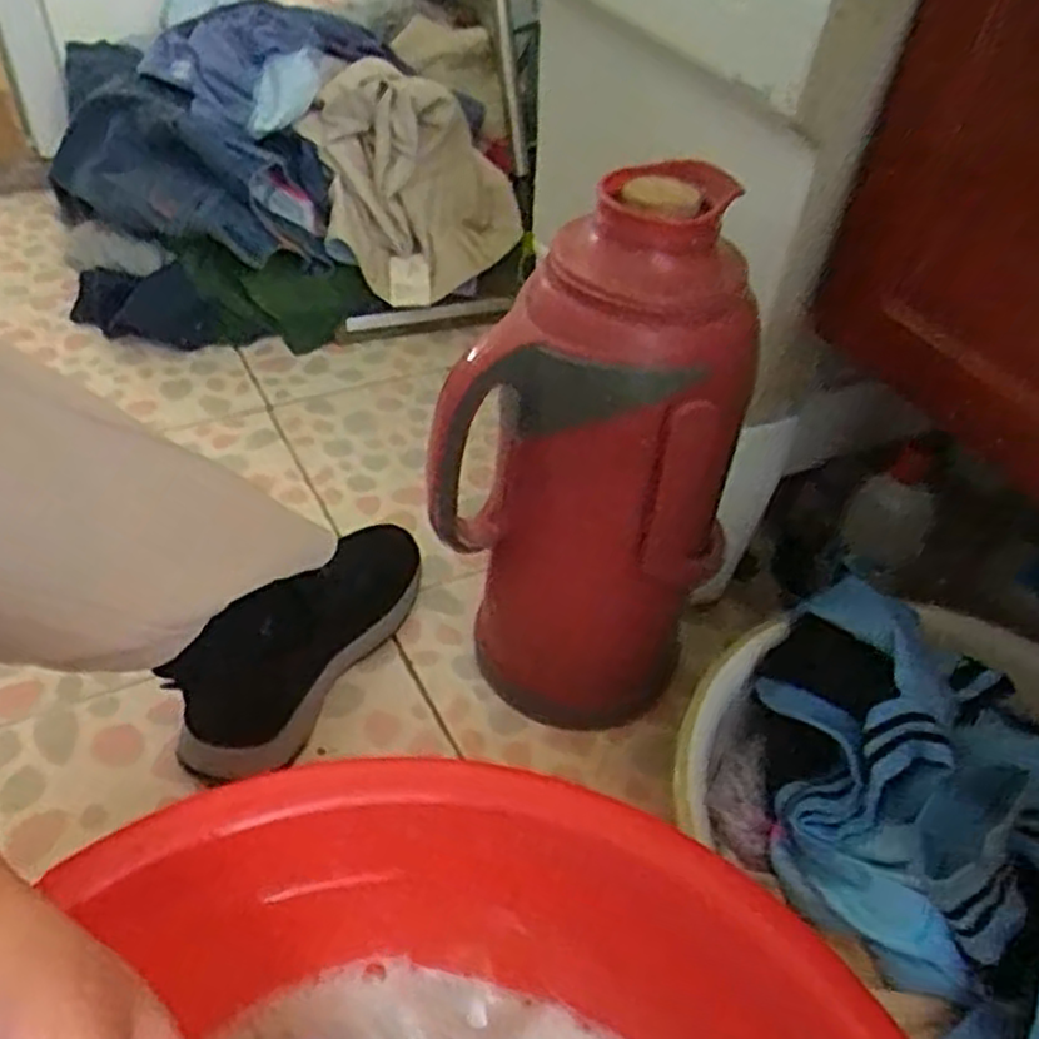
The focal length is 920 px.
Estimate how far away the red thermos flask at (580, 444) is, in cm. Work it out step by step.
Opposite edges: (659, 161), (555, 727)
Actual size ≈ 35.3 cm
Size in the image = √((659 - 555)² + (727 - 161)²) = 575 px
Depth = focal length × actual size / size in the image = 920 × 35.3 / 575 = 56.5 cm
